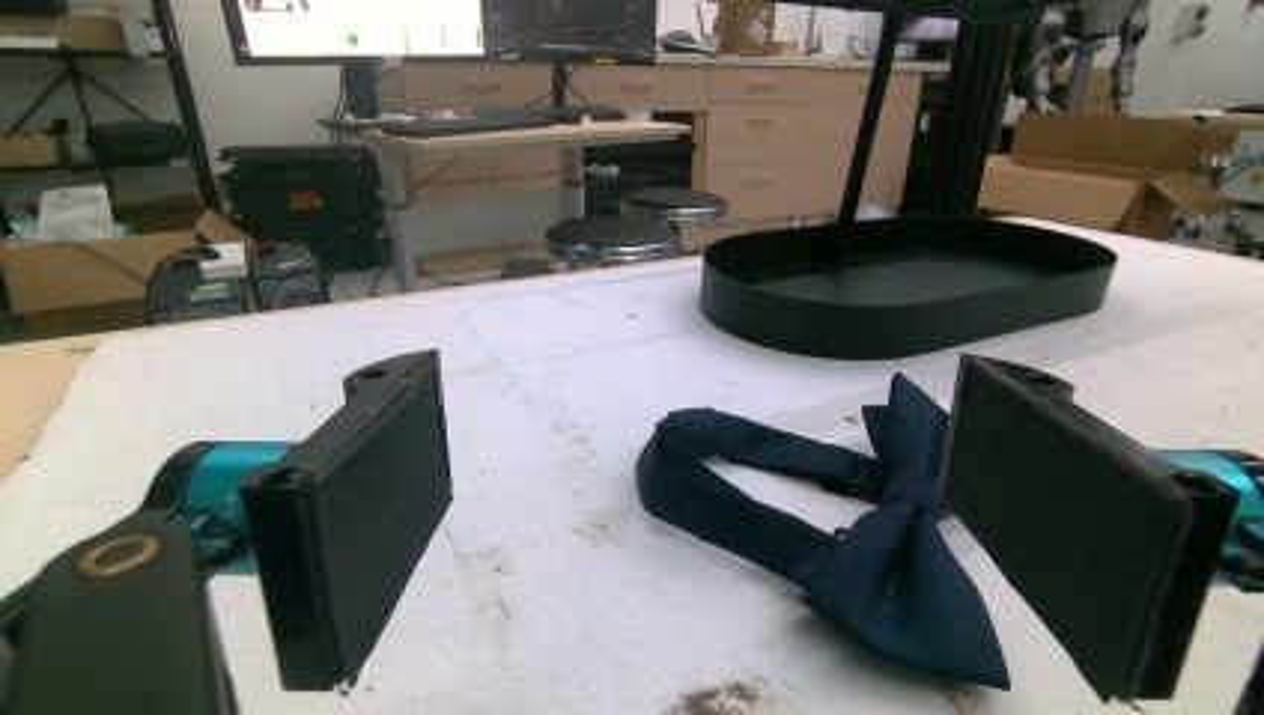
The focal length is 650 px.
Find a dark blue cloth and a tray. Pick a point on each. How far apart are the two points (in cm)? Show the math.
Dark blue cloth: at (889, 588), depth ≈ 16.9 cm
Tray: at (901, 287), depth ≈ 45.0 cm
Offset across the image ≈ 16.3 cm
Depth offset = 45.0 - 16.9 = 28.1 cm
Straight-line distance = √(offset across the image² + depth offset²) = √(16.3² + 28.1²) = 32.5 cm
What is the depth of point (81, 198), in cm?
203.6
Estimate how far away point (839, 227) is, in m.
0.47
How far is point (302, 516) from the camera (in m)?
0.06
